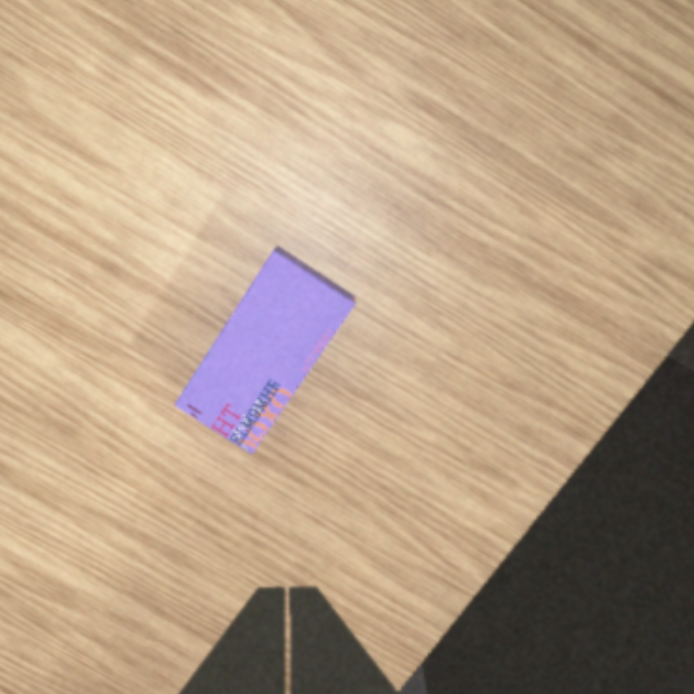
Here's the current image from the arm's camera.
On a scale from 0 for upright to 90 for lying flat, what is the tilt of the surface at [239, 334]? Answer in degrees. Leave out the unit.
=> 90
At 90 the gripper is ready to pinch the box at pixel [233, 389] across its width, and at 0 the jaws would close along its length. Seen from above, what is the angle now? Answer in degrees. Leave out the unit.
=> 57
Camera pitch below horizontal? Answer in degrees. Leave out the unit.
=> 75
